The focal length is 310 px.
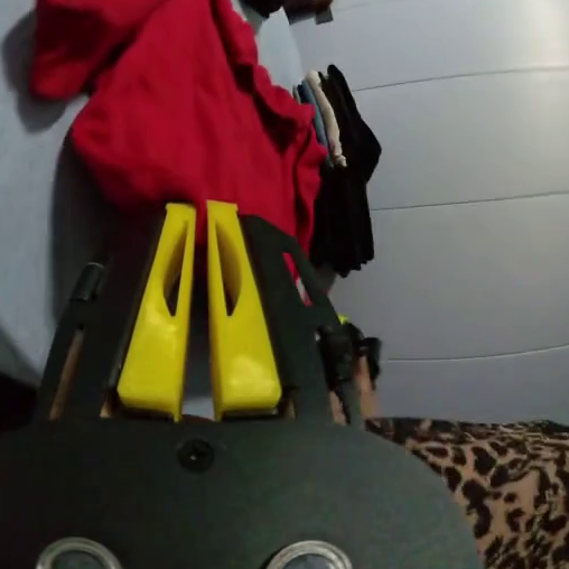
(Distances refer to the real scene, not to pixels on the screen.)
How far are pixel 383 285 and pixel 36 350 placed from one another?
4.246 ft

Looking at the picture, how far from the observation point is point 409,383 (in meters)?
1.316

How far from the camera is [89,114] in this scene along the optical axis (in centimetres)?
21.7

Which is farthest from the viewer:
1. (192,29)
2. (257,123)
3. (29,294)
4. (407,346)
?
(407,346)

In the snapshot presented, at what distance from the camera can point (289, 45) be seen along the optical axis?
957 millimetres

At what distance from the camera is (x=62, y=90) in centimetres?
17.9

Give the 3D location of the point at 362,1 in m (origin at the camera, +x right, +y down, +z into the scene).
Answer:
(0.557, -1.496, 1.304)

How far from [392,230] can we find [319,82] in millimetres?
670

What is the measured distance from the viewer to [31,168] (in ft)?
0.600

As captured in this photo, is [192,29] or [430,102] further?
[430,102]

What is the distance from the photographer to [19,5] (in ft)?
0.404

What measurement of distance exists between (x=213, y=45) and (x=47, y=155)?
370mm

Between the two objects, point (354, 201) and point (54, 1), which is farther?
point (354, 201)

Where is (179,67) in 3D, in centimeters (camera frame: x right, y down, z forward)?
(-12.4, -27.8, 32.6)

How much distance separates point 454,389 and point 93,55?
60.06 inches

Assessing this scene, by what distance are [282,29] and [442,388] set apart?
151.5 centimetres

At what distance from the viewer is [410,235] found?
1298 mm

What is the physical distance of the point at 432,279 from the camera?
4.185ft

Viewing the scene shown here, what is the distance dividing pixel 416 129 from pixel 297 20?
95.3 centimetres

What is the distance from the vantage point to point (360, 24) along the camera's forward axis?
1318mm

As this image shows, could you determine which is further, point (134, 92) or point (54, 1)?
point (134, 92)

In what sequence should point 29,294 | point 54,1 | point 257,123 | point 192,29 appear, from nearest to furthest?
1. point 54,1
2. point 29,294
3. point 192,29
4. point 257,123

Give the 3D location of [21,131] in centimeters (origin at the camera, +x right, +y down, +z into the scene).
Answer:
(-20.2, -11.4, 16.7)
